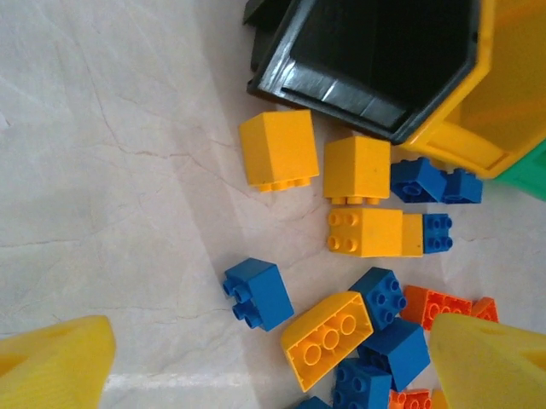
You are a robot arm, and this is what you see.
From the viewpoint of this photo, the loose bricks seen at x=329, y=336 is 8.5 inches away.
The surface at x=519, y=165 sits 11.1 inches from the camera.
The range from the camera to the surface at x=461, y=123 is 12.4 inches.
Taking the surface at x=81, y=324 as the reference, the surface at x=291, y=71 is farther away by 3.7 inches.
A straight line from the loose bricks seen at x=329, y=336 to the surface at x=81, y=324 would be 6.6 inches long.
